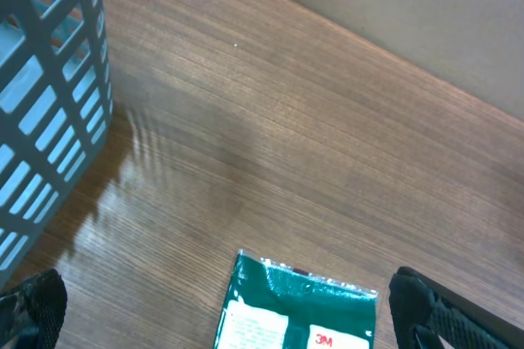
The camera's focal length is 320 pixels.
Q1. Check whether the end effector's approach axis comes within 5 centimeters of the grey plastic lattice basket seen at x=16, y=106. Write 1 for yes and 0 for no.
A1. 0

Q2. Measured only along the gripper's pointing direction, how far away from the fingertips is the grey plastic lattice basket seen at x=16, y=106? Reply in plain English.
A2. 7.3 centimeters or so.

